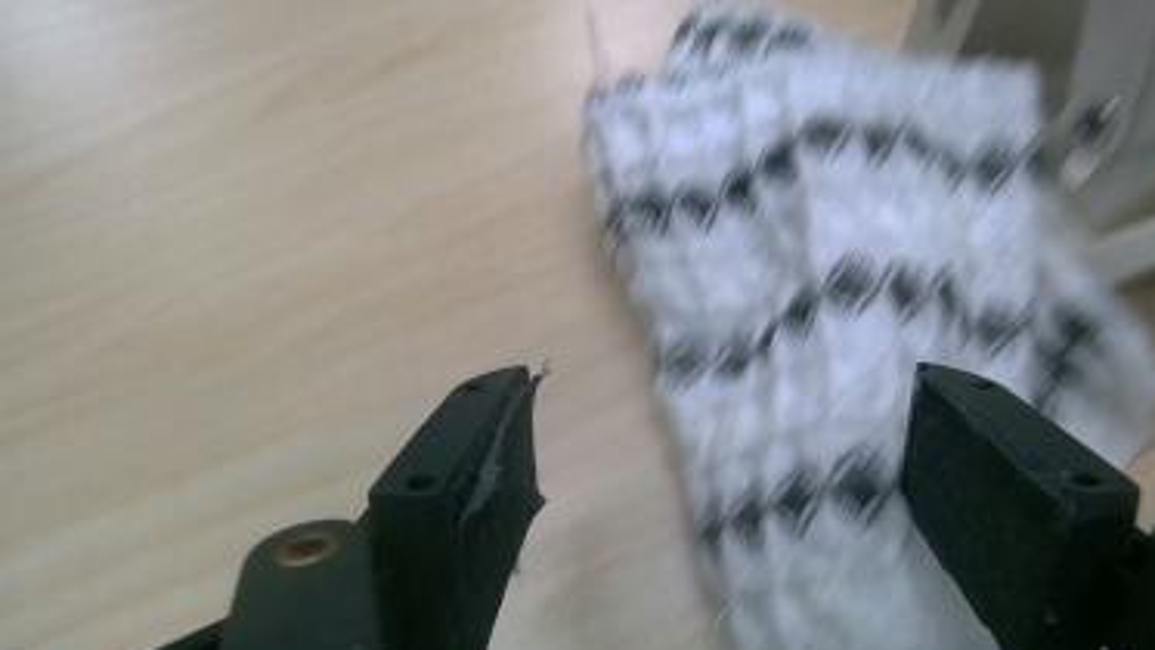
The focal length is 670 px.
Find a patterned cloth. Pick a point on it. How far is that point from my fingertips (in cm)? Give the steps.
Where the fingertips would meet: pixel (714, 416), depth: about 11.4 cm
Patterned cloth: pixel (840, 252), depth: about 14.4 cm
Forward = object depth - fingertip depth = 14.4 - 11.4 = 3.0 cm
Right of the fingertips: about 3.0 cm
Down from the fingertips: about -3.3 cm
Straight-line distance = sqrt(forward^2 + right^2 + down^2) = sqrt(3.0^2 + 3.0^2 + (-3.3)^2) = 5.4 cm
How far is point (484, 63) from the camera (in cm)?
20.4
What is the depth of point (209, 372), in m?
0.15
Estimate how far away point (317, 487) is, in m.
0.14
